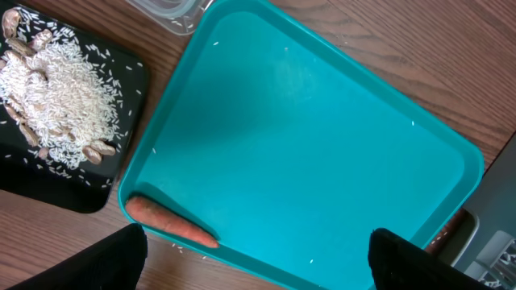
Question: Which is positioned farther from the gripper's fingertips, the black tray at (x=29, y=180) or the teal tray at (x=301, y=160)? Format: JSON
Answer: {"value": "black tray"}

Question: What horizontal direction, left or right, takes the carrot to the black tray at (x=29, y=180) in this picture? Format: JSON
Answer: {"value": "left"}

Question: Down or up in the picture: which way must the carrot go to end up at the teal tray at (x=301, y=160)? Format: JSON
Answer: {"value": "up"}

